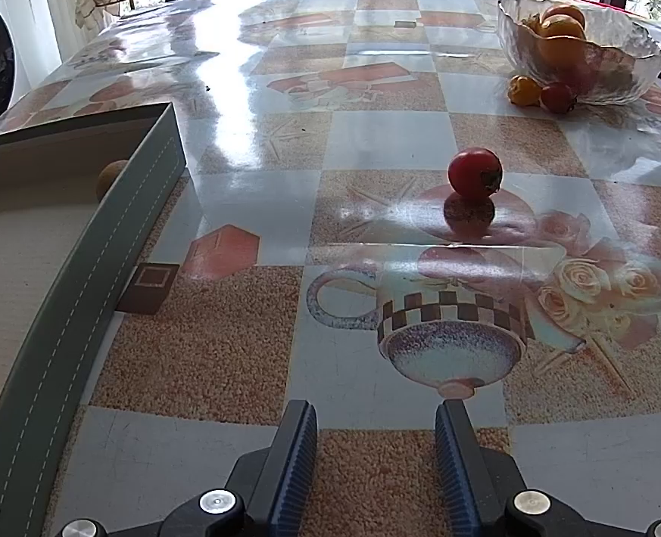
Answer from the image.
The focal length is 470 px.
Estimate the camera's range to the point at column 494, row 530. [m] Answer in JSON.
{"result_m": 0.068}
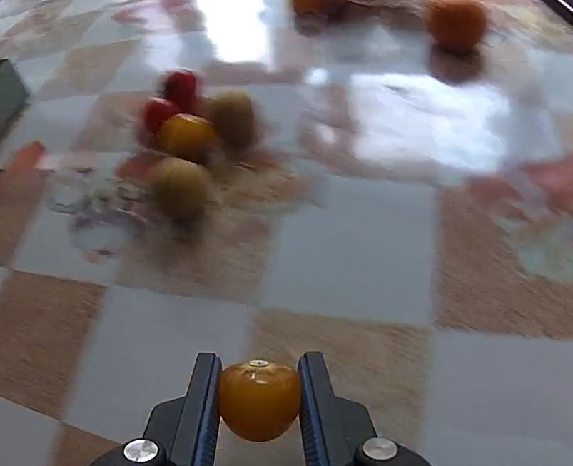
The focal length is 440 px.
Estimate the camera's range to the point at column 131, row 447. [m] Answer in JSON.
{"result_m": 0.073}
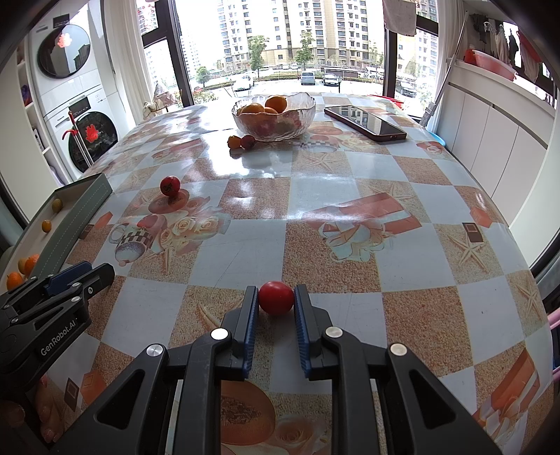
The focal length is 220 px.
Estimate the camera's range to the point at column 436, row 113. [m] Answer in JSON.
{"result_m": 1.193}
